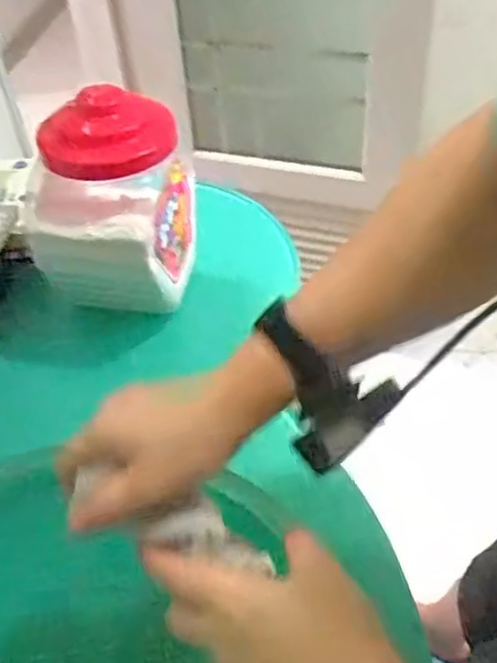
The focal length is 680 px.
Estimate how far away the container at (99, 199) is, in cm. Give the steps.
Edge pixels: (109, 83), (109, 309)
True span ≈ 20.6 cm
Span in pixels = 309 - 83 = 226 px
Depth = focal length * true span / span in pixels = 680 * 20.6 / 226 = 62.0 cm
